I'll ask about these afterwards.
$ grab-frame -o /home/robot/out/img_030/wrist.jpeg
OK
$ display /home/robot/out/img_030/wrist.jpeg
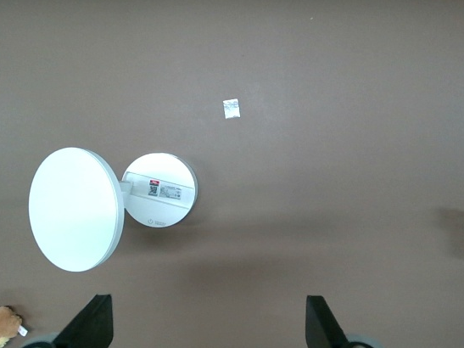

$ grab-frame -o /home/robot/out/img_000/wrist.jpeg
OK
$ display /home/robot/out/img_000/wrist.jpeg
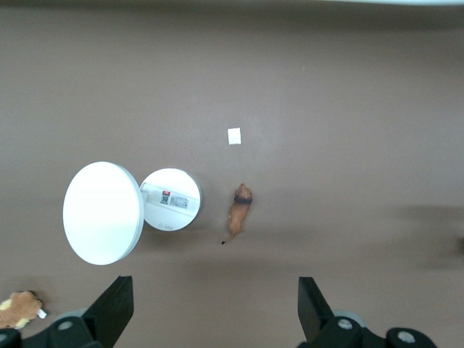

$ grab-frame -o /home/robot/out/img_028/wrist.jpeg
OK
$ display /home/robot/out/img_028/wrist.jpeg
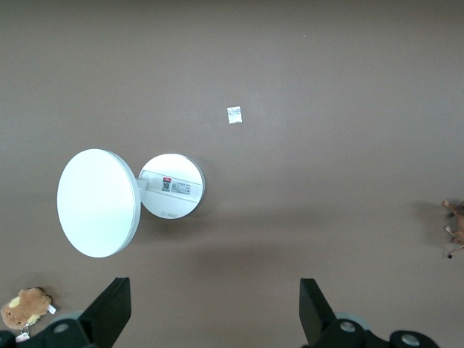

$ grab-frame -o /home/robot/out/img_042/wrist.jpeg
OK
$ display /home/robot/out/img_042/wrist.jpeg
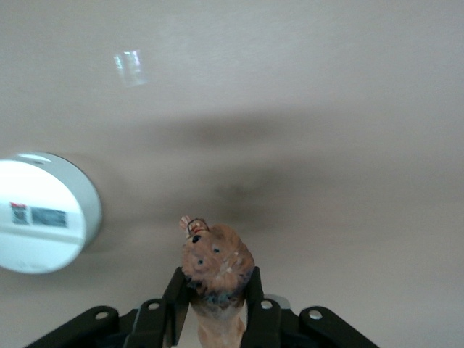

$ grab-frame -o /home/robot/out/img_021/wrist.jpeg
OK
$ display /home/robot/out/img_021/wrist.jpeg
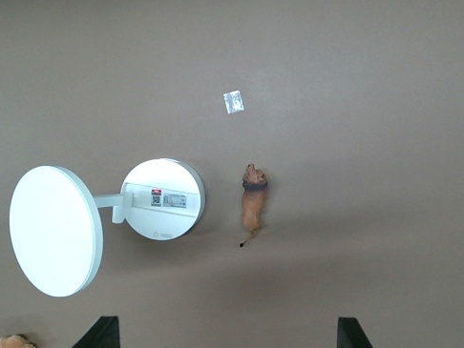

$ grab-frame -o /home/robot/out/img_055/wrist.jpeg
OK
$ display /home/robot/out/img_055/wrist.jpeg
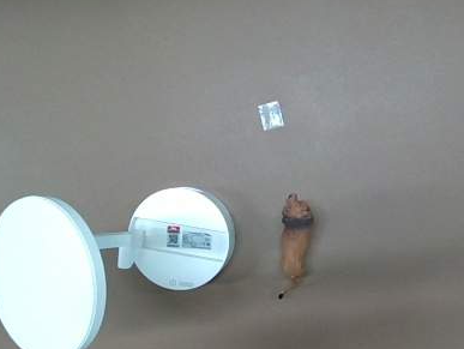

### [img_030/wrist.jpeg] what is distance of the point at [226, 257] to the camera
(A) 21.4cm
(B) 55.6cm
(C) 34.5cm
B

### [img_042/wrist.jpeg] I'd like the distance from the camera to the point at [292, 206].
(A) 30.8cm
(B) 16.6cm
A

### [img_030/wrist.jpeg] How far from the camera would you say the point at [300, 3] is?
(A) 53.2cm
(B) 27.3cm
A

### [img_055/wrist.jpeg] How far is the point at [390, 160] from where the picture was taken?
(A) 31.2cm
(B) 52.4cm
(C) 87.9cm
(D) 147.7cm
B

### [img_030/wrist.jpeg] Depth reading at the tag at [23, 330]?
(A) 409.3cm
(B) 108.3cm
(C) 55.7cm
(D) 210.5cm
C

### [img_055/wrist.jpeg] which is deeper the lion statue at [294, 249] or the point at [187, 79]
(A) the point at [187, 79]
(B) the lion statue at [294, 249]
A

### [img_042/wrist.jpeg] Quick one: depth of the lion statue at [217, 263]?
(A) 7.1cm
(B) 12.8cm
B

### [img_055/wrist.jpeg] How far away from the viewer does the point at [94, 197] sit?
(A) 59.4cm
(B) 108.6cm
A

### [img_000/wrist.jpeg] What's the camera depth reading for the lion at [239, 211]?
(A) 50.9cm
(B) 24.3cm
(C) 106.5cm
A

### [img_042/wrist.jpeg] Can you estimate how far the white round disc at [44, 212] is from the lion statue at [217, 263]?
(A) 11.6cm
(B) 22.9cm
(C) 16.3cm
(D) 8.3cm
B

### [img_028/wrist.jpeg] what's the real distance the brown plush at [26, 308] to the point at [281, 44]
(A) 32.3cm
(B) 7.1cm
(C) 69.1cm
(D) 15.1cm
C

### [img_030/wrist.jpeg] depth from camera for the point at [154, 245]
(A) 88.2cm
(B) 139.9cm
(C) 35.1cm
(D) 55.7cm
D

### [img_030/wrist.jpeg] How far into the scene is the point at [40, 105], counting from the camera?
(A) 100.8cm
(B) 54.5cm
B

